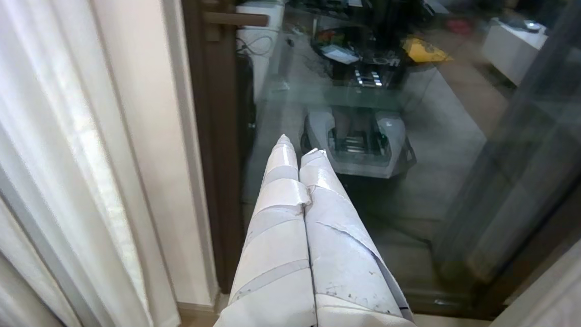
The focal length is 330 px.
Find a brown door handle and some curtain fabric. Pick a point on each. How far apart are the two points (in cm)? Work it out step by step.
Brown door handle: pixel (240, 19), depth ≈ 56.5 cm
Curtain fabric: pixel (46, 209), depth ≈ 62.1 cm
Gap across the image ≈ 50.1 cm
Depth gap = 62.1 − 56.5 = 5.6 cm
Total distance = √(gap across the image² + depth gap²) = √(50.1² + 5.6²) = 50.4 cm
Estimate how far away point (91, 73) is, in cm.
52.2
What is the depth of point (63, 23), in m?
0.461
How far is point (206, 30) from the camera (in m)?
0.611
